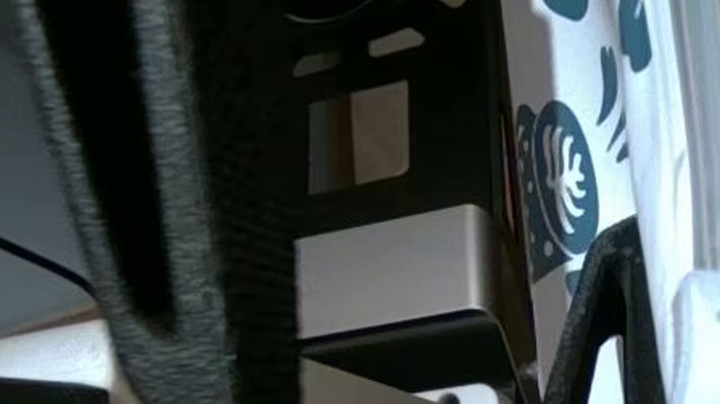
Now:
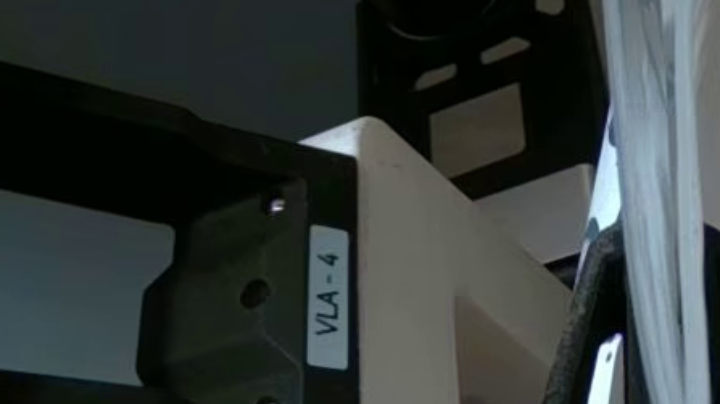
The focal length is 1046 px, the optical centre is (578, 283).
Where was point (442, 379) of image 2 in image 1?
out of view
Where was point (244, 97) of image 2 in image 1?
out of view
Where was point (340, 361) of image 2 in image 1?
out of view
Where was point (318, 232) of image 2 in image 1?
out of view
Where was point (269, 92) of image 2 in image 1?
out of view
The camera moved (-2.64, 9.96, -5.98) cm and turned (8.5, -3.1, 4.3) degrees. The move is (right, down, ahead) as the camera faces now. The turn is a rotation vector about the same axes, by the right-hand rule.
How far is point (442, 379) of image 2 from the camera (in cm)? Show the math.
Same point in image 1: out of view, so can't triangulate
Depth by eye ≈ 29.7 cm
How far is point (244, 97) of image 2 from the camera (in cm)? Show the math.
Same point in image 1: out of view, so can't triangulate
Depth by eye ≈ 101.7 cm
